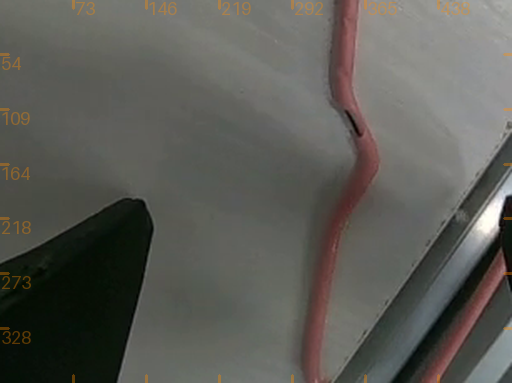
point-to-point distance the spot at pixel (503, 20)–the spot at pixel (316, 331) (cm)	9.1
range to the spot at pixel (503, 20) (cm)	14.9
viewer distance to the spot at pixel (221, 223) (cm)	16.1
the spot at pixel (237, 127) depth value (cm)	15.4
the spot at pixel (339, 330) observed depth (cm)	17.1
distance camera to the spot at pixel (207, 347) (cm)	17.0
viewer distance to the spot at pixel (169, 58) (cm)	14.9
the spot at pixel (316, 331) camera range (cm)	16.8
